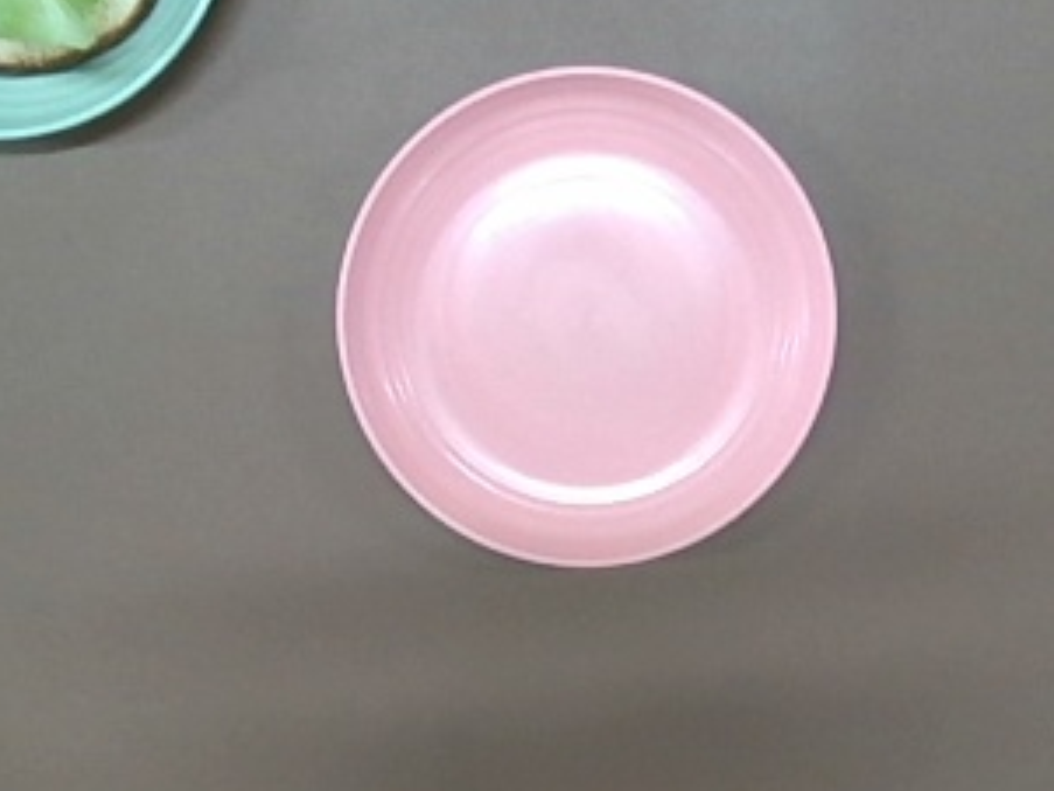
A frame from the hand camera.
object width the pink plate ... 0.198 m.
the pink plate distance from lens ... 0.558 m.
